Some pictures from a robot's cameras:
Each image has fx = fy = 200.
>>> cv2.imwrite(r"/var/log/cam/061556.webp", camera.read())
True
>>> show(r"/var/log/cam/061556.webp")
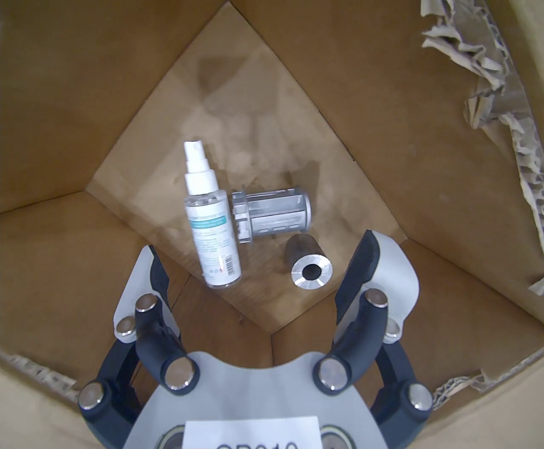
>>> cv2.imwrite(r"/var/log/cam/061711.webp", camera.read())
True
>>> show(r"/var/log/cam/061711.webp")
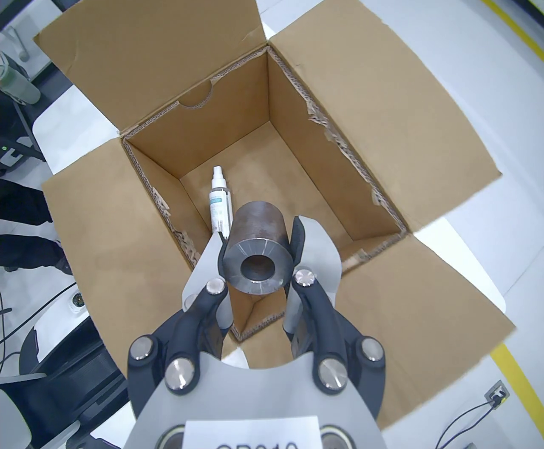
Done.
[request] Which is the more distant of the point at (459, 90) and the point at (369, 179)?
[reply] The point at (459, 90)
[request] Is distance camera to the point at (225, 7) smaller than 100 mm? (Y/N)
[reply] N
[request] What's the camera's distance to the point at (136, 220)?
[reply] 240 mm
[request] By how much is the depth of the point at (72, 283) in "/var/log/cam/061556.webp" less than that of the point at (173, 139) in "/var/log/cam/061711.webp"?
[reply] 168 mm
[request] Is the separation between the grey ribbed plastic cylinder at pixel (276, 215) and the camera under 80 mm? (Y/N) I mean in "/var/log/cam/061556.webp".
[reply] N
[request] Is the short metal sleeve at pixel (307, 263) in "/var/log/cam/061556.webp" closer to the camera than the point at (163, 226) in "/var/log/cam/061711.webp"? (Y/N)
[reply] Y
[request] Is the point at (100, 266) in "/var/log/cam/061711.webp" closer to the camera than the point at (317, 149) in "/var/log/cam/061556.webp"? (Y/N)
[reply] N
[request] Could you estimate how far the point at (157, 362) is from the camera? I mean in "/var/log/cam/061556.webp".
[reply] 64 mm
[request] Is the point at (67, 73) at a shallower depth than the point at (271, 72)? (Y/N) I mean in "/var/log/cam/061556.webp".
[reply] Y
